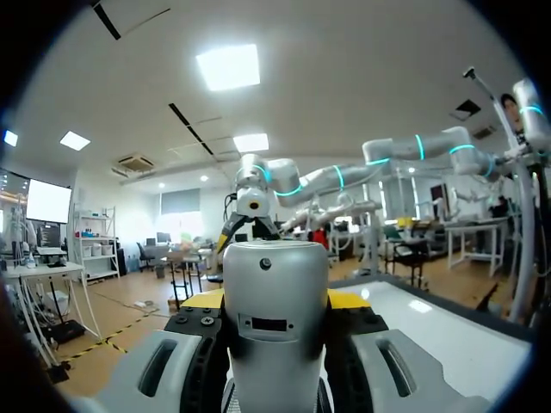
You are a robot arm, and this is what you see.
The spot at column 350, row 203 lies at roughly 1.49 m from the camera.
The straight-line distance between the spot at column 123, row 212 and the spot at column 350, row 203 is 5.48 m.
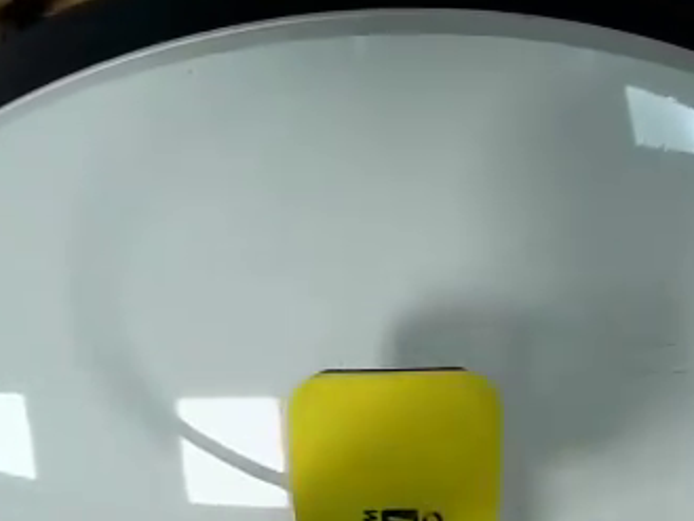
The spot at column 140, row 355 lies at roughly 0.18 m from the camera.
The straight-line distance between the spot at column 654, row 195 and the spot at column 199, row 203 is 0.19 m.
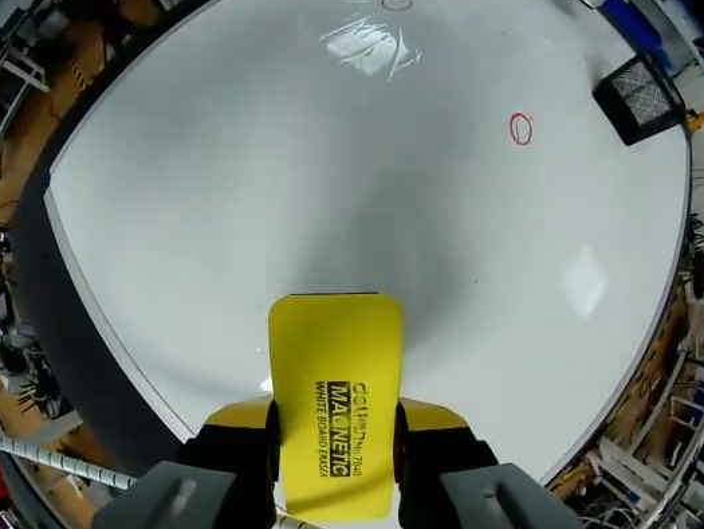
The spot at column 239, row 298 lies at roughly 0.16 m from the camera.
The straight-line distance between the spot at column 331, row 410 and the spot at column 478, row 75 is 0.24 m.
